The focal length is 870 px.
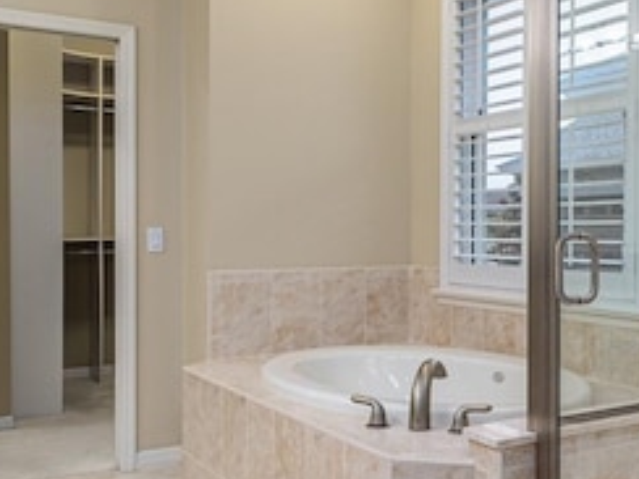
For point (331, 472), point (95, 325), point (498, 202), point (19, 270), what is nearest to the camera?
point (331, 472)

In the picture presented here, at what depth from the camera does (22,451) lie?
4588 millimetres

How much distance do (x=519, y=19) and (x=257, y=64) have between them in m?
1.16

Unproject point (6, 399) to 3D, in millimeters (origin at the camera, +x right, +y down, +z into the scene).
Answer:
(-1692, 892, 5162)

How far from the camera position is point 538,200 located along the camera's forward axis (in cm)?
212

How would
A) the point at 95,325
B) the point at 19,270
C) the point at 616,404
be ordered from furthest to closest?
the point at 95,325
the point at 19,270
the point at 616,404

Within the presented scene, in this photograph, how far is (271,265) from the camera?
3.98 metres

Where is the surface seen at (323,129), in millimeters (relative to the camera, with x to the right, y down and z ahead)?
(37, -507, 4085)

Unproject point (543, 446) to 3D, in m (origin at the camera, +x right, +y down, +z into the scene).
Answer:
(0.55, 0.51, 2.06)

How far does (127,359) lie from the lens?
4.11 metres

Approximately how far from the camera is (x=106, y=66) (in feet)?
21.9

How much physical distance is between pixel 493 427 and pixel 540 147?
72cm

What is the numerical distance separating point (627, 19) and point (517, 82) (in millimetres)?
1340

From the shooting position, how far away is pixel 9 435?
16.2ft

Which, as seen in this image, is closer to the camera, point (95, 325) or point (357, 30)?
point (357, 30)

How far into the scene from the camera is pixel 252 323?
3.93 metres

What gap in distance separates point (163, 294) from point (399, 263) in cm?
111

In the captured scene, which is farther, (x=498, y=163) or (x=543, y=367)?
(x=498, y=163)

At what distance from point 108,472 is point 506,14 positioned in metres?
2.70

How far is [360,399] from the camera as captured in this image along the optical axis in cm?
262

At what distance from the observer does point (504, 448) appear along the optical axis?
203 centimetres

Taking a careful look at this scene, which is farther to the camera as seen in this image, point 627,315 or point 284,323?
point 284,323

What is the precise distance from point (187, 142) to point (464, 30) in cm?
136
